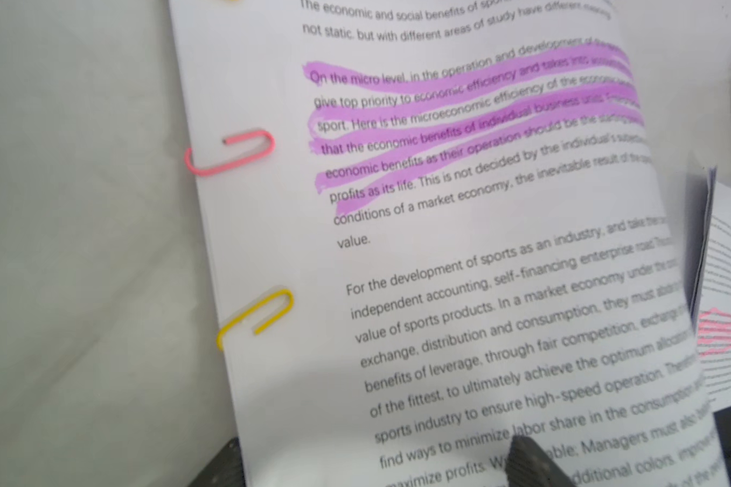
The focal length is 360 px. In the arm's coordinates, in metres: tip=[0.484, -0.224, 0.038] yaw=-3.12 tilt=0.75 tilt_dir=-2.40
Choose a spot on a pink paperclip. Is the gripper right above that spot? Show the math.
Pink paperclip: at (256, 133)
Where the gripper would land: (364, 447)
Offset right in the image ≈ -0.024 m
Offset up in the image ≈ 0.079 m
Image right, in the arm's axes = (cos(yaw), sin(yaw)) = (cos(-3.12), sin(-3.12)) = (-1.000, -0.022)
Image up, in the arm's axes = (-sin(yaw), cos(yaw)) = (0.022, -1.000)
Move = offset right × image right + offset up × image up = -0.024 × (-1.000, -0.022) + 0.079 × (0.022, -1.000) = (0.026, -0.078) m
Goal = tip + move = (0.484, -0.224) + (0.026, -0.078) = (0.510, -0.302) m
Length of the move = √(0.026² + (-0.078)²) = 0.082 m
Lined up (within 0.02 m)? 0.082 ≥ 0.02, so no
